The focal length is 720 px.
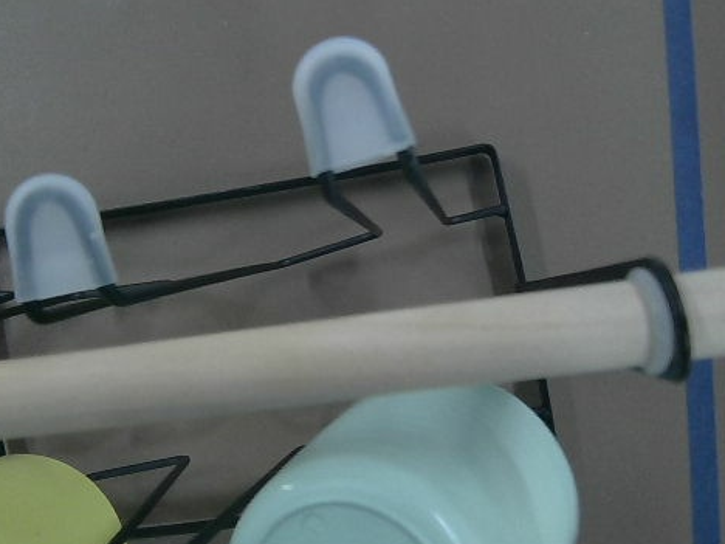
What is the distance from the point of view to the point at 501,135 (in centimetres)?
29.5

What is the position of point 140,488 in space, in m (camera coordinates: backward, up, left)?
(-0.294, -0.090, 0.092)

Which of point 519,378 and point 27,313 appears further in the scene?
point 27,313

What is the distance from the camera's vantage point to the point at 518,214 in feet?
0.960

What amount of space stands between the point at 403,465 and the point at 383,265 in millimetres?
161

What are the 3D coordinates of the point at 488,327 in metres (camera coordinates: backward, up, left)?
(-0.118, -0.009, -0.021)

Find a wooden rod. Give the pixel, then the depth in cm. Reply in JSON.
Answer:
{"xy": [296, 355], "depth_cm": 12.0}

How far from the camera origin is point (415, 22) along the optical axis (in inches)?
11.77

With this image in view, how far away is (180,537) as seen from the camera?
11.69 inches

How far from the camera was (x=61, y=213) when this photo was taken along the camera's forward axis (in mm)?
146

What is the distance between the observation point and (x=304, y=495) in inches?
5.38

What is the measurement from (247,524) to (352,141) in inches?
3.12

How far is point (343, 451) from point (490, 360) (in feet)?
0.137

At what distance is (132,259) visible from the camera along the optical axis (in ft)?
0.995

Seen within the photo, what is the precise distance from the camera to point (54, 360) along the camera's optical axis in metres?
0.126

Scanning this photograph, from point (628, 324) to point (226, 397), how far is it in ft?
0.219

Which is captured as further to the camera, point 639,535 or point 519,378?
point 639,535

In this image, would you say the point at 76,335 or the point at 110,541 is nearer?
the point at 110,541
